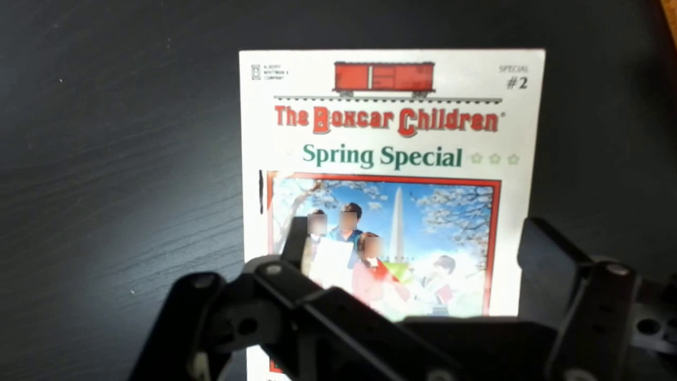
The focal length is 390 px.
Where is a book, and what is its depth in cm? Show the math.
Pixel: (389, 133)
Opposite edges: (242, 185), (530, 184)
Size in pixels = sqrt((530 - 242)^2 + (185 - 184)^2) = 288 px
Physical size: about 14.1 cm
Distance from the camera = focal length * physical size / size in pixels = 390 * 14.1 / 288 = 19.1 cm
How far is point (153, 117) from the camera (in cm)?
20.3
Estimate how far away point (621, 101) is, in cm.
17.1
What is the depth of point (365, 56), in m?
0.180
